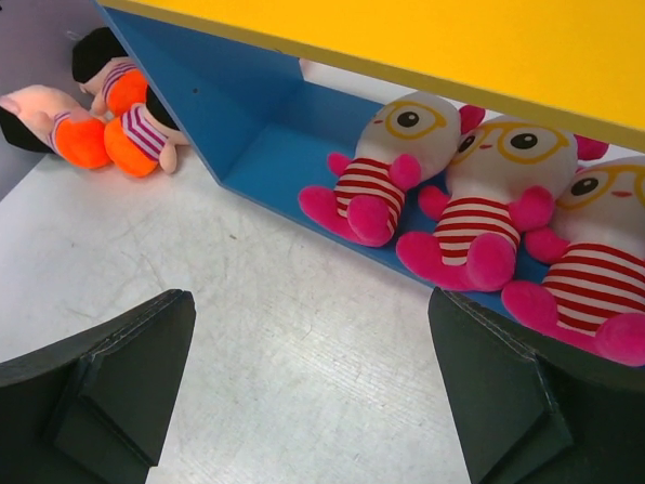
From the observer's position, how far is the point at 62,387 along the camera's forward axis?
71mm

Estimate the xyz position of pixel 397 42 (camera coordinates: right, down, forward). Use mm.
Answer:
(40, -105, 225)

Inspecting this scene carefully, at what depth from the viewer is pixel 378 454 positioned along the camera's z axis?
0.379 meters

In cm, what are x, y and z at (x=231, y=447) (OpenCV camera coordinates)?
(-8.8, 19.7, 40.6)

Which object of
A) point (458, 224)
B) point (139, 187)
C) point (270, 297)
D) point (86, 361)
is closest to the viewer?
point (86, 361)

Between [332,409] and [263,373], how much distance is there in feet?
0.263

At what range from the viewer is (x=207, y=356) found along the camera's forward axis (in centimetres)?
45.4

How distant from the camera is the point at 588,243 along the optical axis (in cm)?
35.2

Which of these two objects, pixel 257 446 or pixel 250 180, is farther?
pixel 250 180

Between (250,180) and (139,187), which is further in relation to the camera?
(139,187)

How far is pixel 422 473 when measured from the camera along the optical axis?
366mm

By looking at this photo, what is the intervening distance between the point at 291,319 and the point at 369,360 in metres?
0.093

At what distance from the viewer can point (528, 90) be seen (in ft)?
0.634

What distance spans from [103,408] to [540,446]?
84 millimetres

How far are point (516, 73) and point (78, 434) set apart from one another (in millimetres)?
215

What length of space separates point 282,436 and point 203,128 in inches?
13.42

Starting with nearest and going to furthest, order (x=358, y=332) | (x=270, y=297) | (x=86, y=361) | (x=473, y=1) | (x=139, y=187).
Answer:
1. (x=86, y=361)
2. (x=473, y=1)
3. (x=358, y=332)
4. (x=270, y=297)
5. (x=139, y=187)

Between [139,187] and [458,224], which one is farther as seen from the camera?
[139,187]

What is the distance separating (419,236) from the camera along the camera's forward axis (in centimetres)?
39.8

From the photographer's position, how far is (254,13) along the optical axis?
26.4 cm

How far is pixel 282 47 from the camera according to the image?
253 millimetres

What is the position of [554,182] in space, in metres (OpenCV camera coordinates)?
(0.200, -0.051, 0.369)

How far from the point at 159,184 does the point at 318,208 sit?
27.2cm
